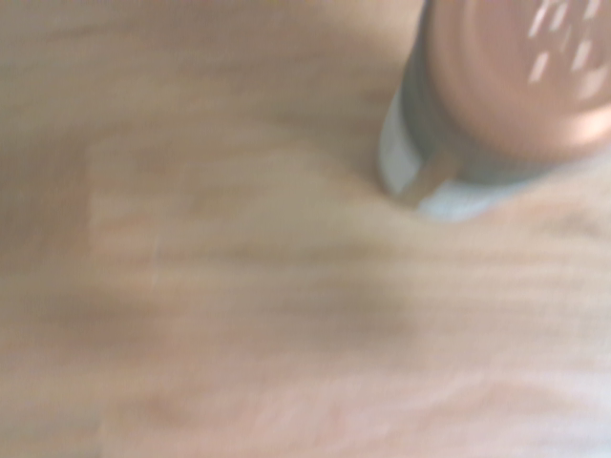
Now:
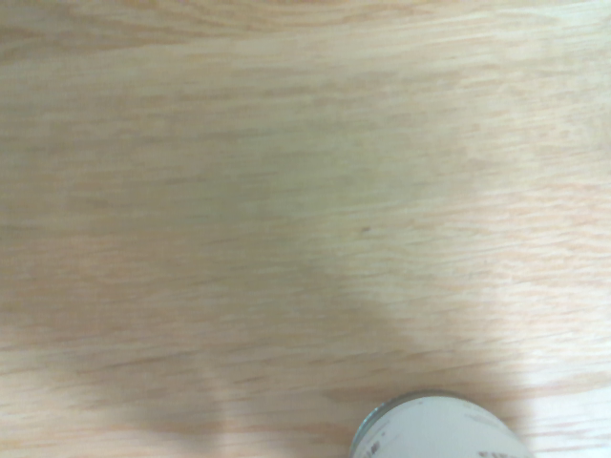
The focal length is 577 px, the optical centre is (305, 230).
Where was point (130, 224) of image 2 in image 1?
out of view
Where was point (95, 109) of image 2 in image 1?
out of view
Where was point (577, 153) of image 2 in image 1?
out of view
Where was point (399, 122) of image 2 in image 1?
out of view
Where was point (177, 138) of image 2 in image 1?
out of view
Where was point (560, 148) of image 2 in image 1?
out of view
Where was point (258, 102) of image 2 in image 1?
out of view
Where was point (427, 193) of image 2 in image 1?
out of view
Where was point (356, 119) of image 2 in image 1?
out of view
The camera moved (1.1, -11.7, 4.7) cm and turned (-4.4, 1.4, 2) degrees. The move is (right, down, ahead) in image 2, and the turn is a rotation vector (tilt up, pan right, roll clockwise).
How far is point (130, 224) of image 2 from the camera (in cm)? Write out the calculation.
Match in image 1: out of view, so can't triangulate
Depth by eye ~ 15.6 cm
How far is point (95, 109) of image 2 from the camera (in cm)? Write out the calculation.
Match in image 1: out of view, so can't triangulate
Depth by eye ~ 15.4 cm
